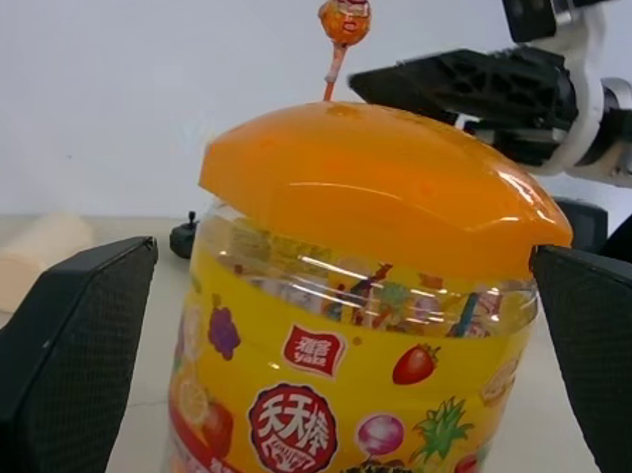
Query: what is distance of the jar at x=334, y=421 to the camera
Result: 16.0 cm.
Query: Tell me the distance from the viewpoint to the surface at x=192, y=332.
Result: 18.3 cm.
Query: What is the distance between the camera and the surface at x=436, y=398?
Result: 16.3 cm.
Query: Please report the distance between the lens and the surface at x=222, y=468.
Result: 17.5 cm.
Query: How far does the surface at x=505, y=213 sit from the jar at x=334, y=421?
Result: 7.5 cm.
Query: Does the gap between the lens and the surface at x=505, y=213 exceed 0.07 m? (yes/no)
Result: Yes.
